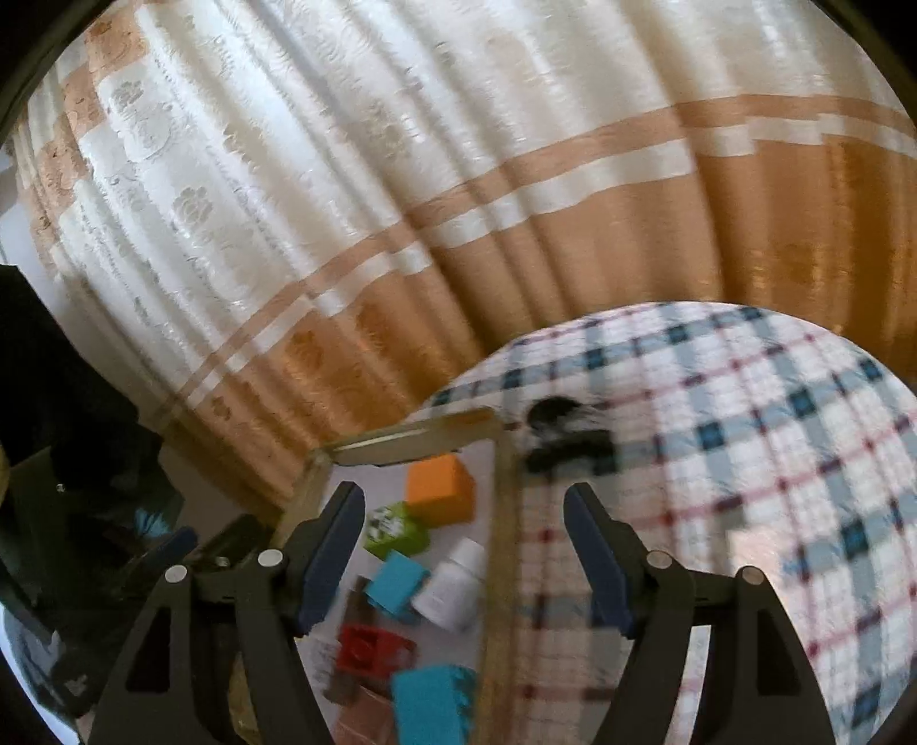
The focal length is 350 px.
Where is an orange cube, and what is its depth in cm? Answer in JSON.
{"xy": [441, 487], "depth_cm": 23.5}
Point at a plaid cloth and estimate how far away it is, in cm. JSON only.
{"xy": [746, 420], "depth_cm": 19.0}
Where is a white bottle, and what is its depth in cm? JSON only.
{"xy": [447, 601], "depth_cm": 17.5}
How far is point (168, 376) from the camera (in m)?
0.682
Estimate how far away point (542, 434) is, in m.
0.248
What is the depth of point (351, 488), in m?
0.102
